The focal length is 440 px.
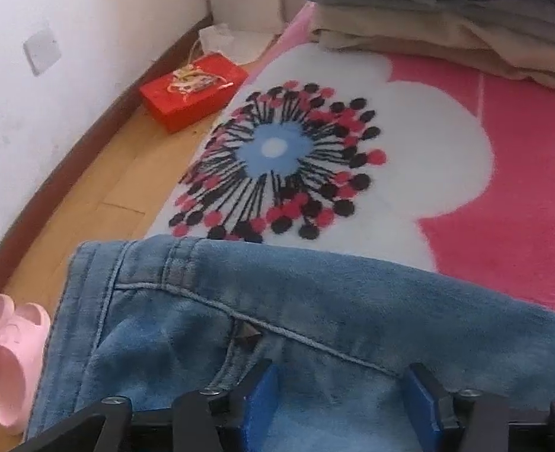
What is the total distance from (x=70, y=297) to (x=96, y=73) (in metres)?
0.970

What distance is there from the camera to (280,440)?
0.421 feet

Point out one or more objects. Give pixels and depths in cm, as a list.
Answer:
- red box [194,95]: 105.9 cm
- wooden floor [60,229]: 91.5 cm
- blue jeans [339,318]: 15.1 cm

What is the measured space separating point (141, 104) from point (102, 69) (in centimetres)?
16.6

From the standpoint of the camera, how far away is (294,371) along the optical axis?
0.146 meters

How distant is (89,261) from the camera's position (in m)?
0.194

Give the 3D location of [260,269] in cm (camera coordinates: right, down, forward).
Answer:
(-0.7, 1.6, 16.7)

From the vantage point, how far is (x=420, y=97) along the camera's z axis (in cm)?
26.1

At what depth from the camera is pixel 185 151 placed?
3.324 ft

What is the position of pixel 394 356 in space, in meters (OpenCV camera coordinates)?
(0.038, 0.043, 0.139)

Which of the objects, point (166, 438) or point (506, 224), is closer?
point (166, 438)

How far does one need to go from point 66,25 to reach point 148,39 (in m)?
0.305

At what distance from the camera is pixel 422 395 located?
0.362ft

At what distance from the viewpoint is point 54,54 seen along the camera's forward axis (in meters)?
0.848

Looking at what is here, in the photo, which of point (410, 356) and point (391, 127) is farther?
point (391, 127)

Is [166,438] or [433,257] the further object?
[433,257]

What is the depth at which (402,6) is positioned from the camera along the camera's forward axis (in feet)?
0.882

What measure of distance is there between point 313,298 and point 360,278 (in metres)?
0.018
